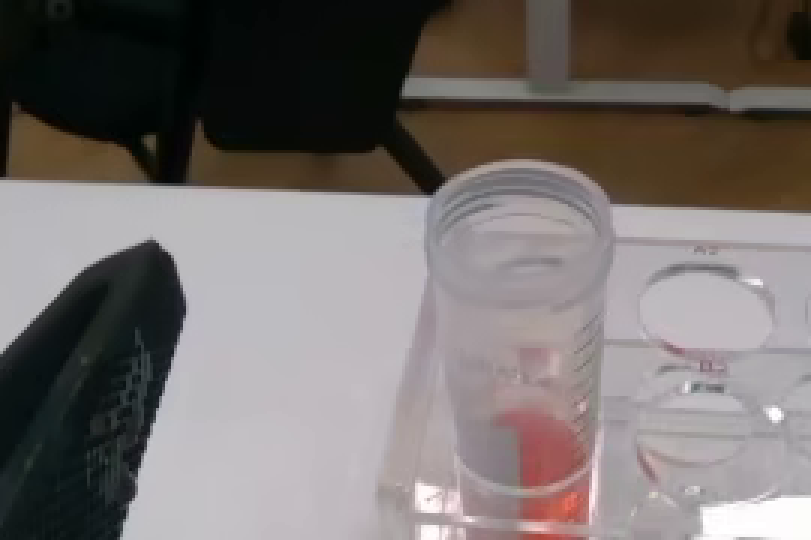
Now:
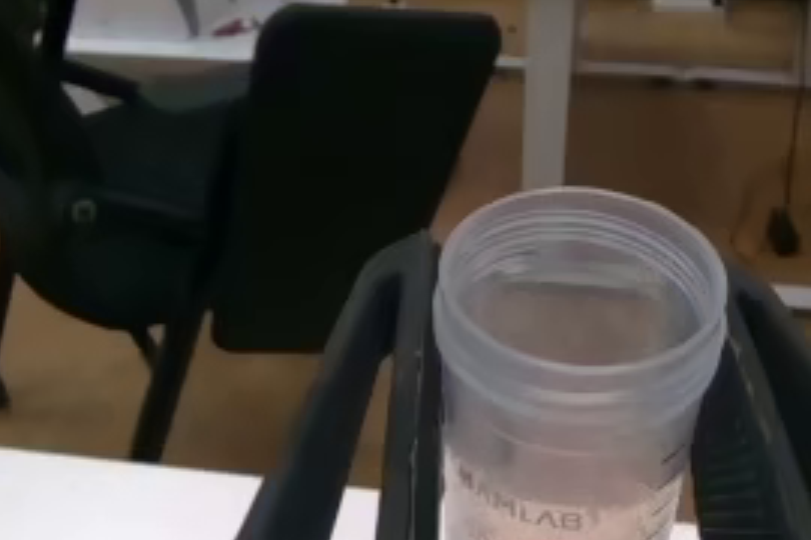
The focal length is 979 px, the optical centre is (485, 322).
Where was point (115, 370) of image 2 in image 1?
hidden
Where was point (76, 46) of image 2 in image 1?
out of view
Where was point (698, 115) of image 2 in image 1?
out of view
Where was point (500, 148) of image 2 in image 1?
out of view
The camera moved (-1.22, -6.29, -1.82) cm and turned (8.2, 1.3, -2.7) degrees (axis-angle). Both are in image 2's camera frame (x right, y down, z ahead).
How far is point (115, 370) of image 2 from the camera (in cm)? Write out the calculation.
Match in image 1: hidden, so can't triangulate
Depth by eye ≈ 153.1 cm
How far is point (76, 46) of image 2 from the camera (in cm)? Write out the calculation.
Match in image 1: out of view, so can't triangulate
Depth by eye ≈ 188.2 cm
